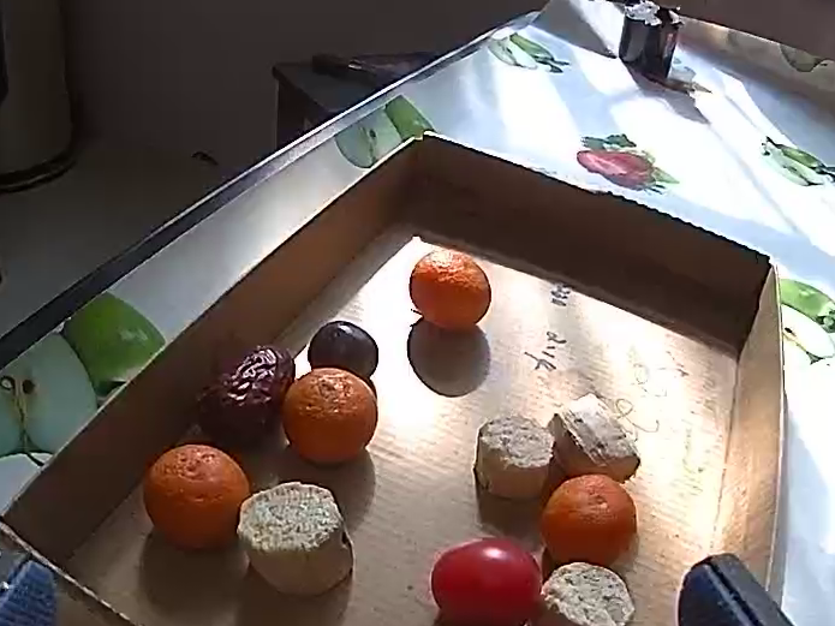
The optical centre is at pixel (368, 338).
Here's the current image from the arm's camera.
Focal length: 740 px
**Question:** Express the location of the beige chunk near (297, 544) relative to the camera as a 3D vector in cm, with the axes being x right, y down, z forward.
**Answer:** (-2.1, 5.8, 20.7)

